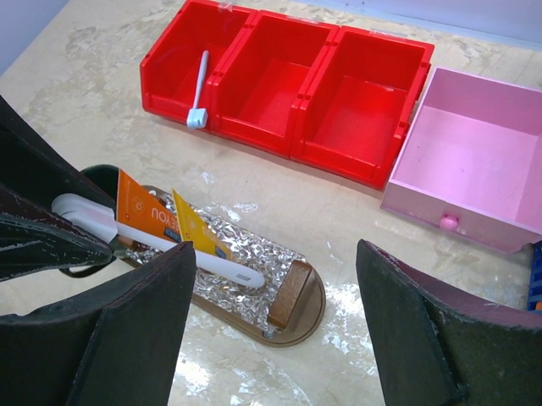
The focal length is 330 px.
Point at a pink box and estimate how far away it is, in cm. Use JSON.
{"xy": [466, 178], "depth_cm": 40.7}
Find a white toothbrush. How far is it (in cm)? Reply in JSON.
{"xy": [95, 217], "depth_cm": 16.5}
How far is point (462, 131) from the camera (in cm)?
43.0
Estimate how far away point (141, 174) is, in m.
0.484
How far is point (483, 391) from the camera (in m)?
0.061
